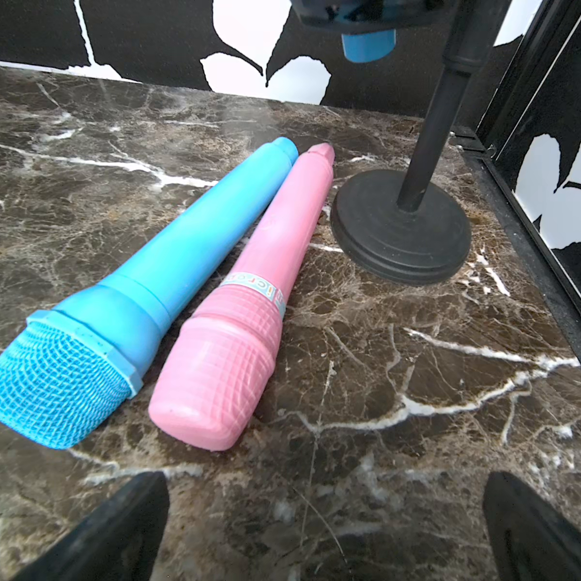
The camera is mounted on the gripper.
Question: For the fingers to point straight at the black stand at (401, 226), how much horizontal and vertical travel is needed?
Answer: right: 0.056 meters, then up: 0.026 meters

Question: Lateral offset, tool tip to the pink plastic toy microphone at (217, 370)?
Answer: left: 0.042 meters

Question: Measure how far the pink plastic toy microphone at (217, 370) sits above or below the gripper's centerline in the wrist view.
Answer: up: 0.006 meters

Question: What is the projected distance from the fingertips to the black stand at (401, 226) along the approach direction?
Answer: 0.171 meters

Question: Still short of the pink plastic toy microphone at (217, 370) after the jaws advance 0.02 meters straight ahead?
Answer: yes

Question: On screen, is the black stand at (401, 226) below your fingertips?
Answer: no

